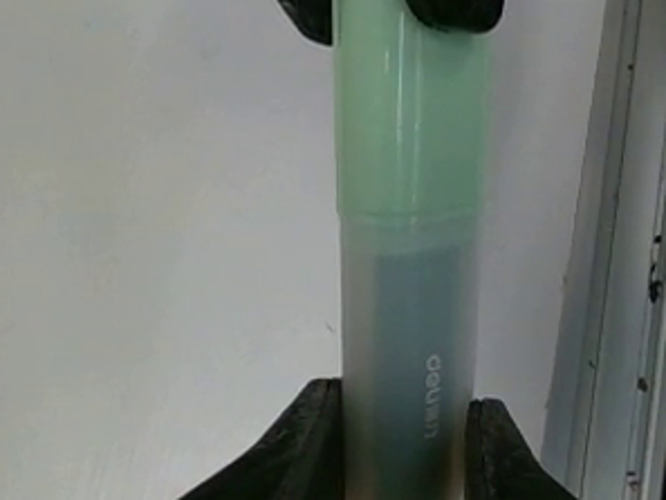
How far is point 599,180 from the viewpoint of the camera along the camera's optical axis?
440mm

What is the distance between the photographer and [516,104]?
0.45m

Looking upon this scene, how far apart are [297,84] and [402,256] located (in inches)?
13.28

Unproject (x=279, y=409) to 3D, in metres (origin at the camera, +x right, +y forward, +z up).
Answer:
(-0.025, 0.418, -0.075)

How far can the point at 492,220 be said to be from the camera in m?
0.43

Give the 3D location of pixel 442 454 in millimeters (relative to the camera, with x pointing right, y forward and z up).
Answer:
(18, 138, -32)

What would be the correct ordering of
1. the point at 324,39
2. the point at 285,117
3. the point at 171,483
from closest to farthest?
the point at 324,39 < the point at 171,483 < the point at 285,117

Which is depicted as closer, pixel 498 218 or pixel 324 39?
pixel 324 39

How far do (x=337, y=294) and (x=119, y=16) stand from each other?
17.8 cm

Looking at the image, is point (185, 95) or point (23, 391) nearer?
point (23, 391)

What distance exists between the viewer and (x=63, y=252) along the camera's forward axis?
1.437 feet

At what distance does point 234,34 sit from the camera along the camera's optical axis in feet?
1.51

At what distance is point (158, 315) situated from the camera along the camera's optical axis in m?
0.43

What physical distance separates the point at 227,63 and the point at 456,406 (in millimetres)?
347

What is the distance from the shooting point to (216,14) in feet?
1.51

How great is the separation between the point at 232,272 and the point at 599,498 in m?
0.21

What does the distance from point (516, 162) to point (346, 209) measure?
326 millimetres

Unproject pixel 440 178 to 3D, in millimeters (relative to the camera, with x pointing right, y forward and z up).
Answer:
(15, 125, 10)

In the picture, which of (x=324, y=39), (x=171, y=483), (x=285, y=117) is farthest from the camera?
(x=285, y=117)

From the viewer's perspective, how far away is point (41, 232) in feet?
1.45

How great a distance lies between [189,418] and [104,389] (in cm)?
4.2

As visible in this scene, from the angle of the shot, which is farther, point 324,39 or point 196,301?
point 196,301

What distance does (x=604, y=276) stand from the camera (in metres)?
0.43
